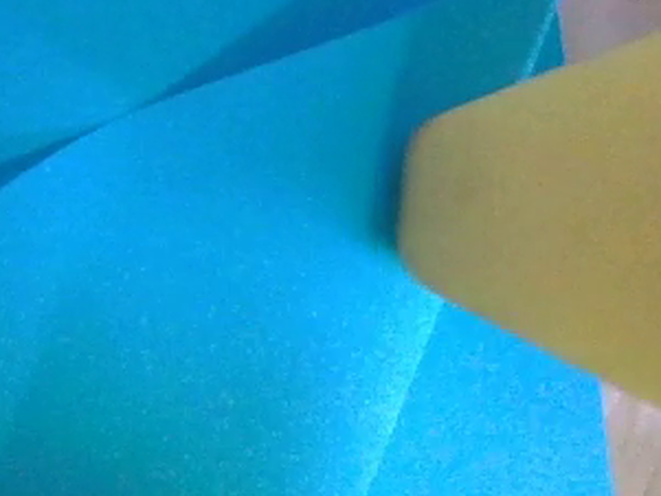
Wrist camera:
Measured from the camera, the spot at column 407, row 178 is 8.3 centimeters away.
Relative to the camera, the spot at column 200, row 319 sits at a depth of 7.9 centimeters.
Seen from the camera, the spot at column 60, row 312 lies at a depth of 6.9 centimeters.
